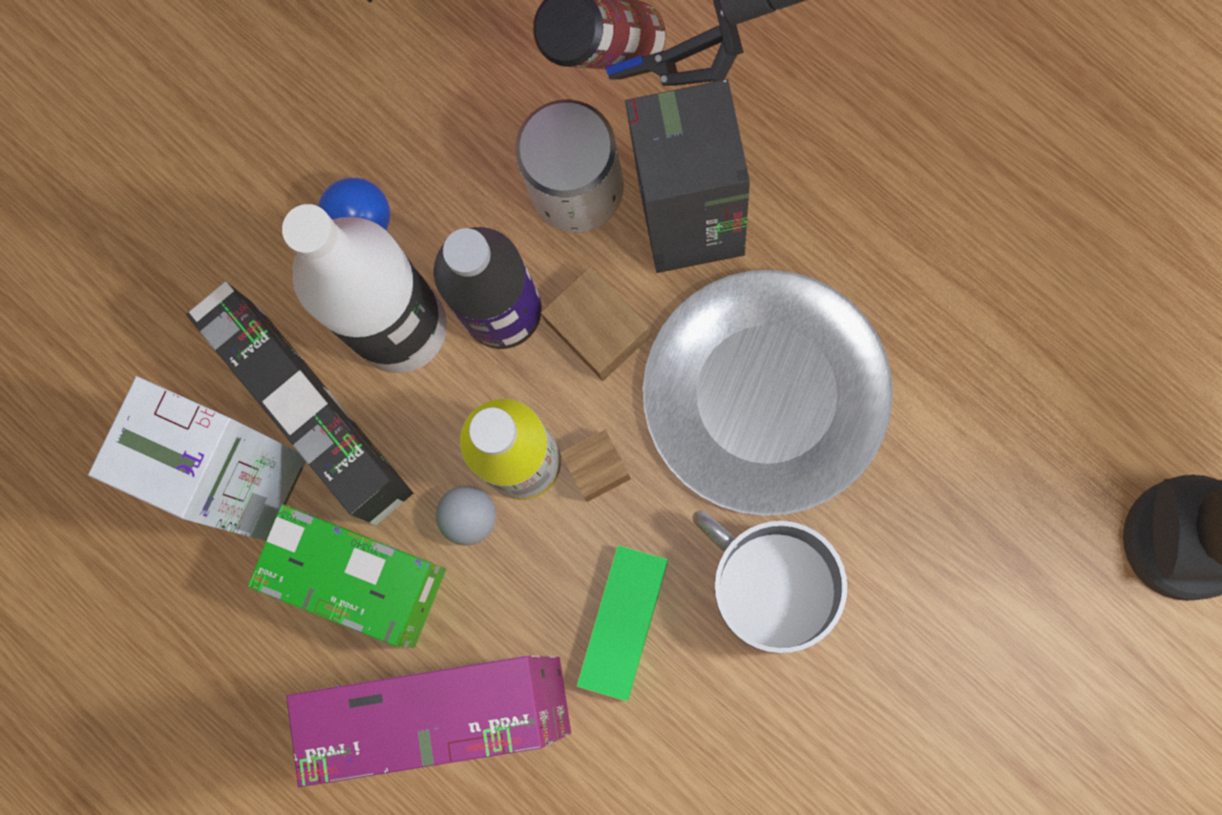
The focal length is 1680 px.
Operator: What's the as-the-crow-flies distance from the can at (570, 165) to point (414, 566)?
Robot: About 0.3 metres, straight-line.
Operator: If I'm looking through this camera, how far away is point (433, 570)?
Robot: About 1.2 metres from the camera.
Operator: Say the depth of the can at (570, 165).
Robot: The can at (570, 165) sits about 1.2 metres away.
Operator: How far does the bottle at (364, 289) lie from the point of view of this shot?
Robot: Roughly 1.1 metres.
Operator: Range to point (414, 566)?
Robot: Its depth is about 1.2 metres.
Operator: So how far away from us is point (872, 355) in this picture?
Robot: Point (872, 355) sits about 1.3 metres away.
